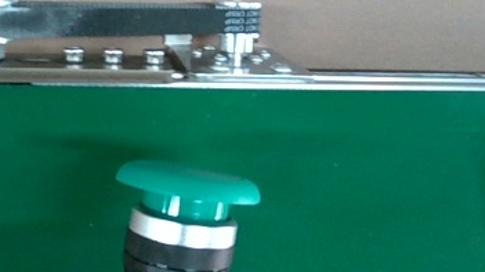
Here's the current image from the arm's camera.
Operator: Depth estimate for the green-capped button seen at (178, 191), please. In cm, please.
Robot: 13.4 cm
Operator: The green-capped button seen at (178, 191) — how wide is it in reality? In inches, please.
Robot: 0.5 in
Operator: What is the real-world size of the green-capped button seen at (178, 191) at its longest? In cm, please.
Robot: 3.2 cm
